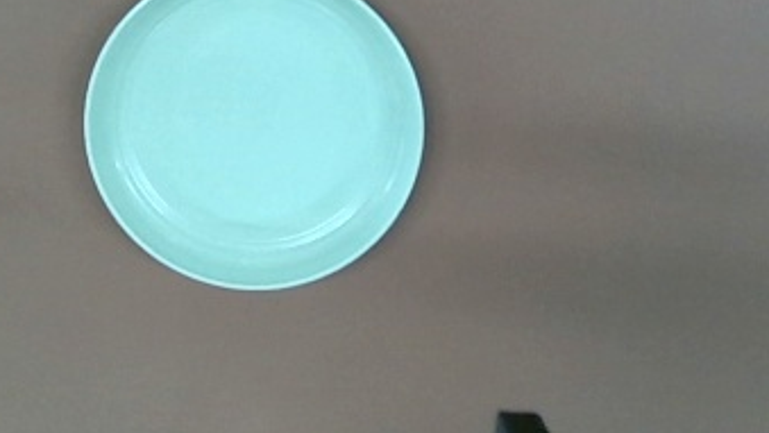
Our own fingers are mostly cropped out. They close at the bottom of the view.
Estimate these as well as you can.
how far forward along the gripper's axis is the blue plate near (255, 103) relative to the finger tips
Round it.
~15 in

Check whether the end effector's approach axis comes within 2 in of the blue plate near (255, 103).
yes

